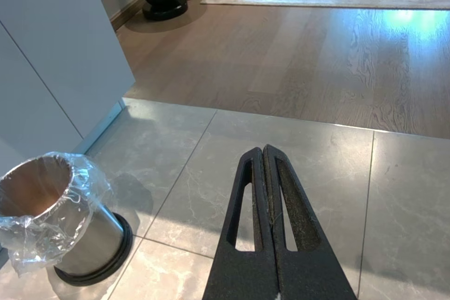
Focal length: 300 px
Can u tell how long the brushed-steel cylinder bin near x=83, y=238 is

Approximately 34.8 centimetres

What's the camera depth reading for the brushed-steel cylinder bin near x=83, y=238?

Approximately 68.9 centimetres

